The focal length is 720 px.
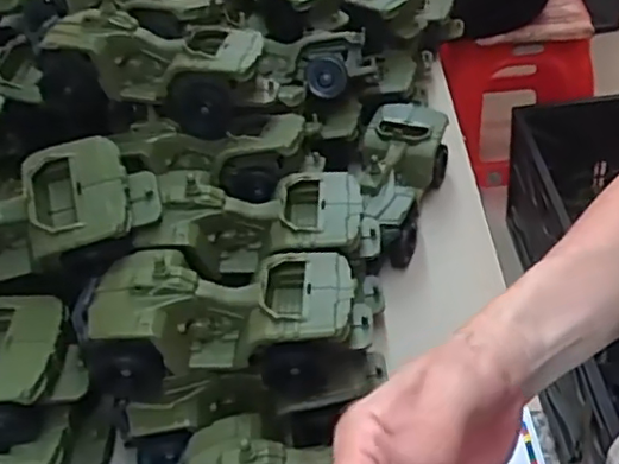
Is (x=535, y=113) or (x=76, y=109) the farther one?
(x=535, y=113)

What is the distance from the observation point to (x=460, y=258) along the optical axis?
0.766m

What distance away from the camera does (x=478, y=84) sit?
140.0cm

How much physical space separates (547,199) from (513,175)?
0.254 meters

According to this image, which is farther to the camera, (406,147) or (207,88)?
(406,147)

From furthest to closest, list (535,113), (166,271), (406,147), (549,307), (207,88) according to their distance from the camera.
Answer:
(535,113) > (406,147) > (207,88) > (166,271) > (549,307)

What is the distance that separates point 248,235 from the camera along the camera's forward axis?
56.7 centimetres

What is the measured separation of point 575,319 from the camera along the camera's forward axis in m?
0.327

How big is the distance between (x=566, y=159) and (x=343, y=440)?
4.296 feet

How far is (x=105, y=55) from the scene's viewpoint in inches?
23.22

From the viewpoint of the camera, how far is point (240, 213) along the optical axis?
0.555 m

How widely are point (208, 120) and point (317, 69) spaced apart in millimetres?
152

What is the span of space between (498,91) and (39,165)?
4.624 ft

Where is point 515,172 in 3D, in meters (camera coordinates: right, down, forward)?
(0.430, -0.123, 1.461)

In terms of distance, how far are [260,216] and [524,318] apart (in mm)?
277

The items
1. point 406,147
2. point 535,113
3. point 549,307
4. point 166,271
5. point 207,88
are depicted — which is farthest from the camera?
point 535,113

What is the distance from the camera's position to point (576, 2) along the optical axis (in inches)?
53.88

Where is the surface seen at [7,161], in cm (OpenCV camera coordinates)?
(-28.1, -6.8, 71.4)

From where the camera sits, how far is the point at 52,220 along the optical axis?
53.0cm

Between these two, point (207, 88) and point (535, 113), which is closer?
point (207, 88)

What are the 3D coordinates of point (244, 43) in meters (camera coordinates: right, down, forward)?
(-0.055, -0.161, 0.612)

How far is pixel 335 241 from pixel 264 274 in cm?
6.2

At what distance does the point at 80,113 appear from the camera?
0.634 m
